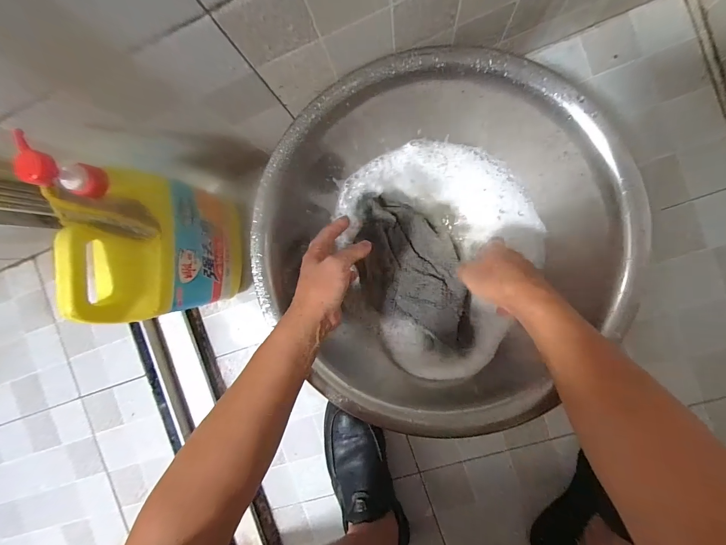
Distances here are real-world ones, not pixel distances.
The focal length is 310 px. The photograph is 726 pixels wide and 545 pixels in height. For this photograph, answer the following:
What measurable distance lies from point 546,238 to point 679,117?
0.255 metres

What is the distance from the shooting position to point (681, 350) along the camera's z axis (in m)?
0.467

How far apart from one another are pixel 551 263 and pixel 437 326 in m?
0.193

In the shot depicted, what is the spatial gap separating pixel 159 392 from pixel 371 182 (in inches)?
20.97

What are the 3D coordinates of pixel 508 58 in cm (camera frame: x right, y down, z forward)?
(16.4, -24.1, 35.0)

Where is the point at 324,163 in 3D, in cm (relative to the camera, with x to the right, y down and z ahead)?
(-5.8, -16.3, 46.7)

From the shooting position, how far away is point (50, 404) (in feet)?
1.960

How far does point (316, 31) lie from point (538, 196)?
0.365m

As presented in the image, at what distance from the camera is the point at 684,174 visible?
18.09 inches

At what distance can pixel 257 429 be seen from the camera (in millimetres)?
303

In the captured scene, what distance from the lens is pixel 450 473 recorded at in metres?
0.538

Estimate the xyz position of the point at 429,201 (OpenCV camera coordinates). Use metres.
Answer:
(0.106, -0.114, 0.499)

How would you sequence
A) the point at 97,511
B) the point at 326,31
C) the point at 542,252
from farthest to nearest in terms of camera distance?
the point at 97,511, the point at 542,252, the point at 326,31

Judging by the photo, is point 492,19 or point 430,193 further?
point 430,193

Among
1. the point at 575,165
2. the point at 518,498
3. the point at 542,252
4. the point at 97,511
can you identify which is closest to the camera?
the point at 575,165

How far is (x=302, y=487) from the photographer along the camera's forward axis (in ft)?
1.853

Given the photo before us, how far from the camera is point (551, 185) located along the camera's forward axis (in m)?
0.437

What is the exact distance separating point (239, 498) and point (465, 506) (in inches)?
16.31

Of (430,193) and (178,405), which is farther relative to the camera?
(178,405)

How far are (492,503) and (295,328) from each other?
0.477m

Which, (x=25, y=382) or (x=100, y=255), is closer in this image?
(x=100, y=255)

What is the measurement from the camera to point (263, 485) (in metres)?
0.567

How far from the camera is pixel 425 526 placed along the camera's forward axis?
20.33 inches
